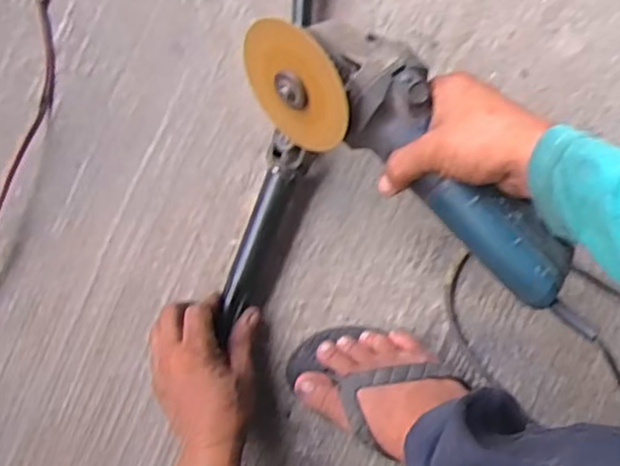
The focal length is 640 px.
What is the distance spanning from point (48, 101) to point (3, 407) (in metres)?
0.285

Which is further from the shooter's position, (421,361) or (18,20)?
(18,20)

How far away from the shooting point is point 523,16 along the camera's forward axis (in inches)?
24.16

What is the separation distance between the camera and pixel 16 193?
60.2cm

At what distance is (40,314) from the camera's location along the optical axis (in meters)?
0.604

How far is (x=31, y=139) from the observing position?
601 millimetres

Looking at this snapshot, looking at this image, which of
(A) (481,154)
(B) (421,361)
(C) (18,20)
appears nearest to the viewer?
(A) (481,154)

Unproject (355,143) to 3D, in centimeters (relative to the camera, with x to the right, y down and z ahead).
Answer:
(3.5, -6.8, 49.1)

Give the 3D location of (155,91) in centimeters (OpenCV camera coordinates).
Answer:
(-14.2, -13.0, 60.8)

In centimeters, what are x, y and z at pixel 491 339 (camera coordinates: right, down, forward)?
(17.6, 10.3, 60.4)

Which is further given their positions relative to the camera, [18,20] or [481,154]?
[18,20]

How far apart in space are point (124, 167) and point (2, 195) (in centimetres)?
10.8

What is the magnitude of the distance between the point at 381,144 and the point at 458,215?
0.257 ft

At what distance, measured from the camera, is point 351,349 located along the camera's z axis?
0.582 meters

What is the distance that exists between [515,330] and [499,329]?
0.016 metres

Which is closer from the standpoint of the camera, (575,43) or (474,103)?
(474,103)

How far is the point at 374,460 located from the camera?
1.977ft

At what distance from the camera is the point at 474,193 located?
1.486 ft

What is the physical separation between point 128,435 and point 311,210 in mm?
271

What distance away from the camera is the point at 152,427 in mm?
599

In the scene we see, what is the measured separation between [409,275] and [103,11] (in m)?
0.380

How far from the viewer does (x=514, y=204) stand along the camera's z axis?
44.8cm

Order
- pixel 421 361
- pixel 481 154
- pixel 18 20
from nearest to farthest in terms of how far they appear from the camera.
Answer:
pixel 481 154, pixel 421 361, pixel 18 20
